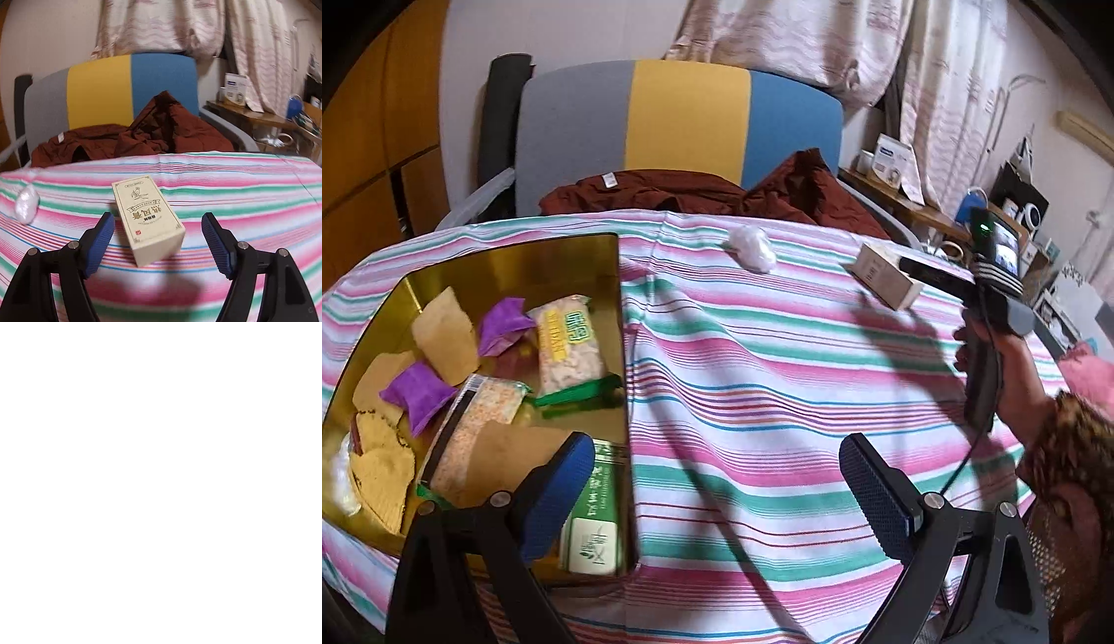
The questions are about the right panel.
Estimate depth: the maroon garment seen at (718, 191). Approx. 32.7 inches
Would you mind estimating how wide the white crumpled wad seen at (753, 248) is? Approx. 1.8 inches
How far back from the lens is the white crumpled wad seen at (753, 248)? Approx. 13.0 inches
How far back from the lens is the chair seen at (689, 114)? Approx. 28.4 inches
